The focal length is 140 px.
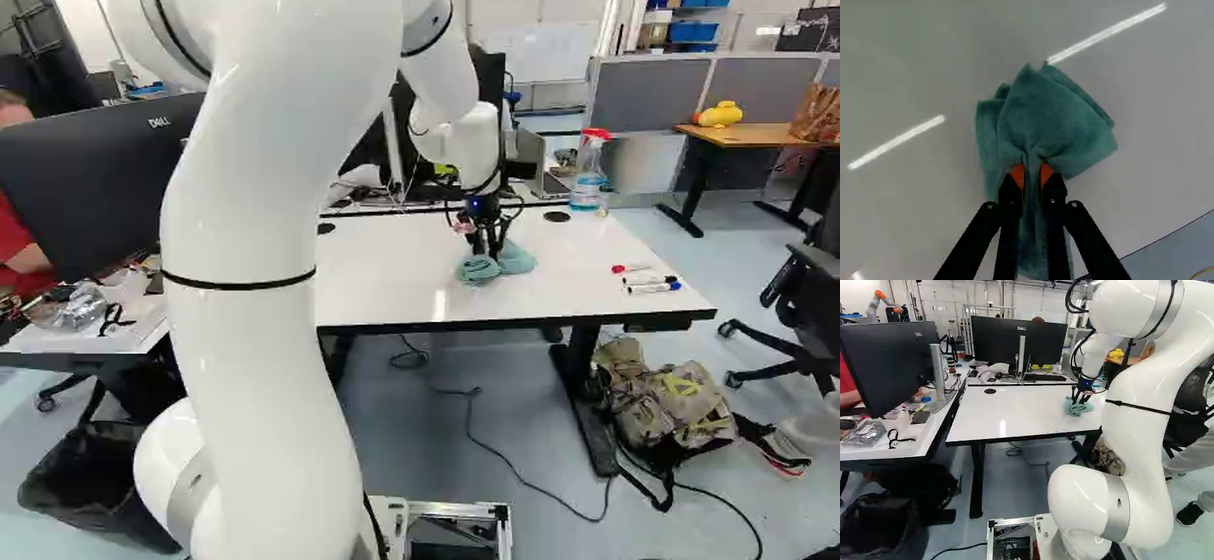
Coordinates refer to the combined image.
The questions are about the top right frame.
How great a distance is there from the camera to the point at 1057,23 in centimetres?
19.6

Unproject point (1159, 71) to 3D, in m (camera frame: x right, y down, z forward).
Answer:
(0.186, -0.108, 0.199)

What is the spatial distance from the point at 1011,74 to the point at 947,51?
98 mm

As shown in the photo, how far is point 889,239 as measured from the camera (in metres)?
0.227

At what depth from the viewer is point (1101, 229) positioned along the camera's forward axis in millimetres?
219

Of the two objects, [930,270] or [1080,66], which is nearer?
[1080,66]

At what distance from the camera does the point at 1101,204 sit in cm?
21.6

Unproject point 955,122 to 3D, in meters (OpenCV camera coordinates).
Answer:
(-0.115, -0.035, 0.210)

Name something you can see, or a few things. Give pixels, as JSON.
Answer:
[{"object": "bunched towel", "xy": [1050, 122]}]

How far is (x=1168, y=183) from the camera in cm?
21.1

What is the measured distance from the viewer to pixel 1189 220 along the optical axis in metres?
0.216

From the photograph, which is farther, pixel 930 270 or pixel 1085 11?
pixel 930 270

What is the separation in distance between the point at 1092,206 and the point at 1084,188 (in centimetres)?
3.2

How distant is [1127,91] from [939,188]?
32.0 cm

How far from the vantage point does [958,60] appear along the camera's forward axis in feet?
0.665

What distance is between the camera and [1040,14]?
0.196 metres

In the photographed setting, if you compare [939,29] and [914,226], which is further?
[914,226]

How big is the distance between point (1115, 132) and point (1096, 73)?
0.297ft
